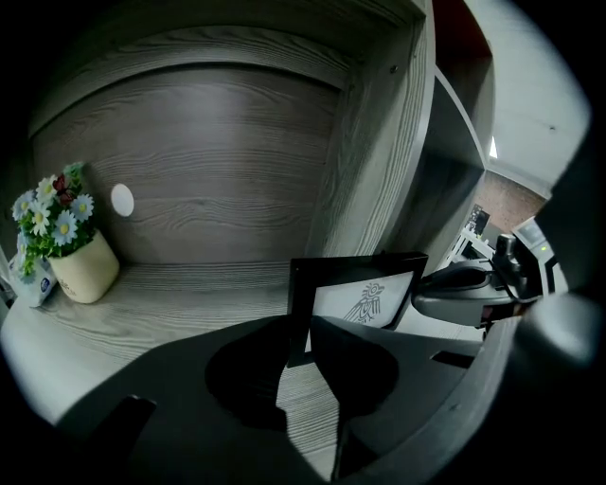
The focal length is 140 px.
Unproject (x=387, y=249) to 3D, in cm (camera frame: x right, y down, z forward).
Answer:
(22.1, 1.9, 34.0)

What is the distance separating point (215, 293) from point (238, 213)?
4.53 inches

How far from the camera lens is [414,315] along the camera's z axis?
189mm

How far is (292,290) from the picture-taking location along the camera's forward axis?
0.10m

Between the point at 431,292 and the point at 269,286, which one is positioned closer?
the point at 431,292

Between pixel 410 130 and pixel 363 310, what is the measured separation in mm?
155

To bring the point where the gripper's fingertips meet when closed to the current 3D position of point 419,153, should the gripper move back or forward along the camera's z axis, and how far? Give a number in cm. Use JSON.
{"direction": "back", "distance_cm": 3.5}

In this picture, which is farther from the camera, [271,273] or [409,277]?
[271,273]

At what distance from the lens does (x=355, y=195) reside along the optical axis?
0.436 ft

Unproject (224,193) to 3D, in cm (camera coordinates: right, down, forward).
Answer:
(-10.3, -6.4, 16.9)

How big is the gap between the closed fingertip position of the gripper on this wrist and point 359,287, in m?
0.04

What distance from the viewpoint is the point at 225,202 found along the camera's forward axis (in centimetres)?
17.5

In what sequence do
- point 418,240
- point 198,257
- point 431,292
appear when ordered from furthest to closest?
point 418,240, point 198,257, point 431,292

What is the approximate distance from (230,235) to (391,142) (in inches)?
8.70

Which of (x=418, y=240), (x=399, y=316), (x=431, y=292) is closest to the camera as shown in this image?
(x=431, y=292)

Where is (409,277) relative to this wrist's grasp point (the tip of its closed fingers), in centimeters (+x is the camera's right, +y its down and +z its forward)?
(10.9, -1.5, 2.3)

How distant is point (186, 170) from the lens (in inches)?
5.42

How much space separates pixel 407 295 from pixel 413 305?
1.9 centimetres

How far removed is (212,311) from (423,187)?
455mm

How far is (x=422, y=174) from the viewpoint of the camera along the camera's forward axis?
247 millimetres

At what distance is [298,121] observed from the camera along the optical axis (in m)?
0.15

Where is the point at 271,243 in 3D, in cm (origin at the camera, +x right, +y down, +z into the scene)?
(-5.2, 0.3, 22.9)

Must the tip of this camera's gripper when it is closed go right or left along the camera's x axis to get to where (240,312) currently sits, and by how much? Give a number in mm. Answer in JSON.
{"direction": "left", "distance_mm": 85}

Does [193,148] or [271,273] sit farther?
[271,273]

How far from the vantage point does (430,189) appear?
9.61 inches

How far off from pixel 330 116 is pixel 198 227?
24.2cm

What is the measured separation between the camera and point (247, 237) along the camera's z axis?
211 millimetres
